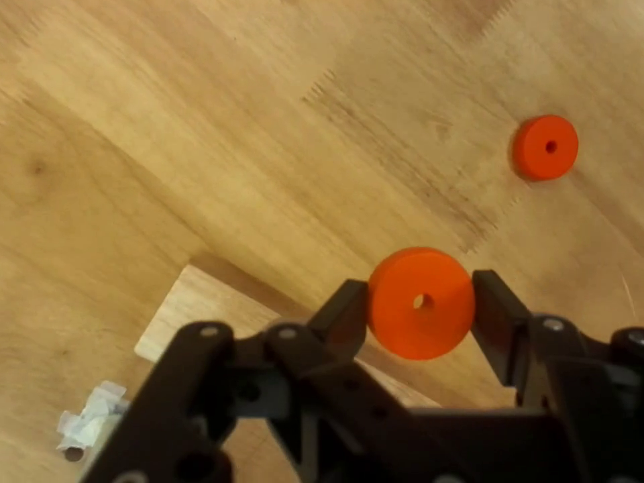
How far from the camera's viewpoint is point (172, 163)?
246 millimetres

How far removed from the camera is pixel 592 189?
30.0cm

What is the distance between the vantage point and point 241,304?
25.5 cm

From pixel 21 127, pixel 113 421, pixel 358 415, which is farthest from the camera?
pixel 113 421

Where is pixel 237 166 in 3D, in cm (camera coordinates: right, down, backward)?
(-4.4, -3.9, -25.3)

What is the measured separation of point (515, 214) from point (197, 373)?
23.9 cm

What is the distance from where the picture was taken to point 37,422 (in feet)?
0.832

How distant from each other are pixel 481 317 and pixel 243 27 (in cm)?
17.9

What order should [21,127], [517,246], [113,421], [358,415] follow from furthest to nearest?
[517,246] > [113,421] > [21,127] > [358,415]

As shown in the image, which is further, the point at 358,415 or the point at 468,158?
the point at 468,158

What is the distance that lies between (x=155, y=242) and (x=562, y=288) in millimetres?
244

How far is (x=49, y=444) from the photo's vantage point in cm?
25.7

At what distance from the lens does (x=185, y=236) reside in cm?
25.4

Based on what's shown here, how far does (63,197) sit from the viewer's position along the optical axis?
0.239 m

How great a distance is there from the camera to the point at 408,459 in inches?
2.88

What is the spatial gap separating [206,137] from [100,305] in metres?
0.101

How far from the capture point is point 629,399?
4.51 inches

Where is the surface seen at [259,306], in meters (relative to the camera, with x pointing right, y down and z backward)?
(-0.033, 0.034, -0.257)

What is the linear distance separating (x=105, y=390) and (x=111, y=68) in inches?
6.38

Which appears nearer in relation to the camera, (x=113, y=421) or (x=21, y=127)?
(x=21, y=127)

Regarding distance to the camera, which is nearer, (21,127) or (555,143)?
(21,127)

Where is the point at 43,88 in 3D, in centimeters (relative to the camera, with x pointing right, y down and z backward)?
(-12.9, -7.1, -22.9)

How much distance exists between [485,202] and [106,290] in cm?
21.3
